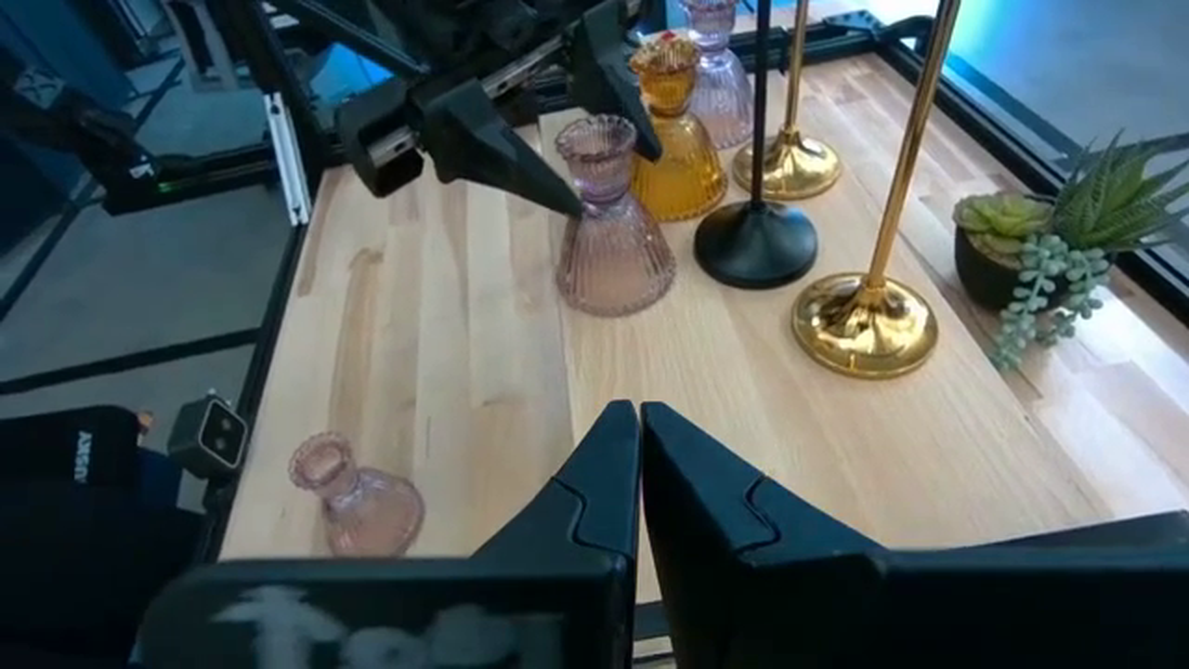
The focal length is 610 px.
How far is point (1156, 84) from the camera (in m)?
2.01
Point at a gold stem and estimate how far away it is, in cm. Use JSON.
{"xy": [926, 80], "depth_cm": 20.8}
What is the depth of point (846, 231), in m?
0.35
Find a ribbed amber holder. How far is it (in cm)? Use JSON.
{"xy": [679, 184], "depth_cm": 37.0}
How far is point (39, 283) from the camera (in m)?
2.16
